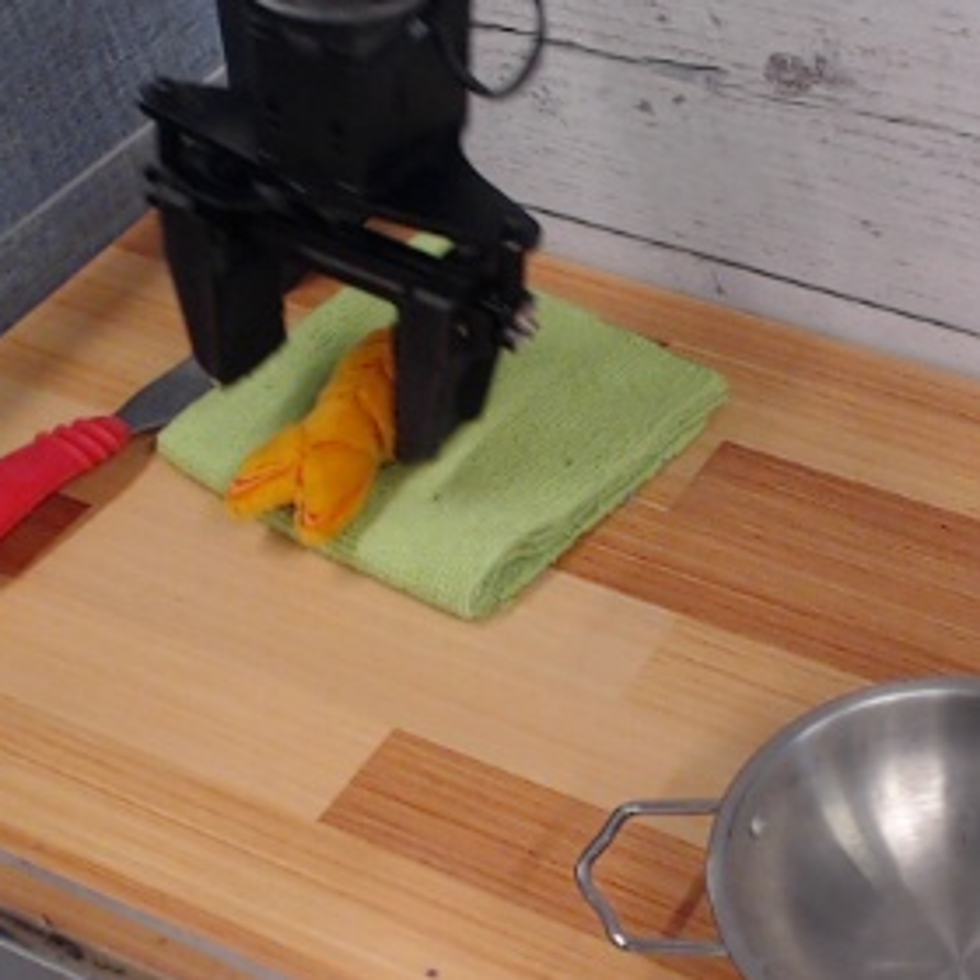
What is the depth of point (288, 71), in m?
0.45
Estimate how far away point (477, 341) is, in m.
0.48
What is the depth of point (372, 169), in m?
0.46
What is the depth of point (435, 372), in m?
0.47
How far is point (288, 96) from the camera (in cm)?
45.1
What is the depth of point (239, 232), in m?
0.49
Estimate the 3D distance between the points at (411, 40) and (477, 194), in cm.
3.5
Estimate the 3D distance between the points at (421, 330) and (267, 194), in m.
0.06
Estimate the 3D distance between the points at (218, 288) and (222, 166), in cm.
2.8
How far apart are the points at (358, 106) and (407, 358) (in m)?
0.06
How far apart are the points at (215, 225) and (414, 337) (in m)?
0.06
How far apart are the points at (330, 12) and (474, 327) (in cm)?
7.7
